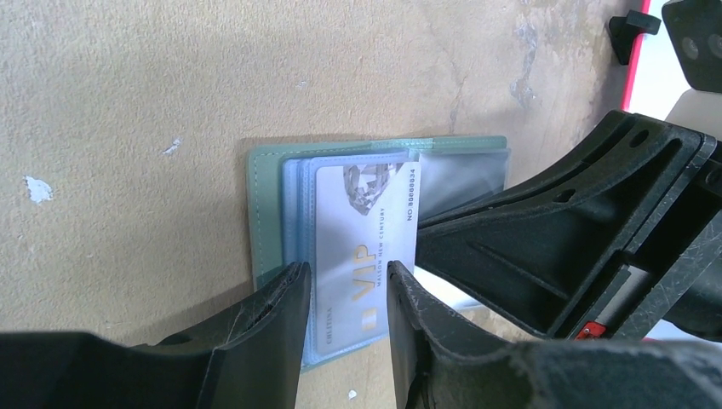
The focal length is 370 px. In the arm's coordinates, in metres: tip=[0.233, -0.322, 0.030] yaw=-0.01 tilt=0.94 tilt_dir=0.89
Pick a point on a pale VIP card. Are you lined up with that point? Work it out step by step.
Pale VIP card: at (361, 247)
Going straight down, the gripper lands at: (333, 264)
Gap right in the image ≈ 0.015 m
Gap up in the image ≈ 0.005 m
Image right, in the arm's axes = (cos(yaw), sin(yaw)) = (cos(-0.01), sin(-0.01)) = (1.000, -0.010)
Image up, in the arm's axes = (-sin(yaw), cos(yaw)) = (0.010, 1.000)
Move = gap right × image right + gap up × image up = 0.015 × (1.000, -0.010) + 0.005 × (0.010, 1.000) = (0.015, 0.005) m
New position = tip + move = (0.233, -0.322) + (0.015, 0.005) = (0.248, -0.317) m
Length of the move = √(0.015² + 0.005²) = 0.016 m
Lined up (within 0.02 m)? 0.016 < 0.02, so yes
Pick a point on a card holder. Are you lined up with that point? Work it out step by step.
Card holder: at (266, 214)
Going straight down, the gripper lands at: (333, 264)
Gap right in the image ≈ -0.025 m
Gap up in the image ≈ 0.023 m
Image right, in the arm's axes = (cos(yaw), sin(yaw)) = (cos(-0.01), sin(-0.01)) = (1.000, -0.010)
Image up, in the arm's axes = (-sin(yaw), cos(yaw)) = (0.010, 1.000)
Move = gap right × image right + gap up × image up = -0.025 × (1.000, -0.010) + 0.023 × (0.010, 1.000) = (-0.025, 0.023) m
New position = tip + move = (0.233, -0.322) + (-0.025, 0.023) = (0.208, -0.299) m
Length of the move = √((-0.025)² + 0.023²) = 0.034 m
Lined up (within 0.02 m)? 0.034 ≥ 0.02, so no
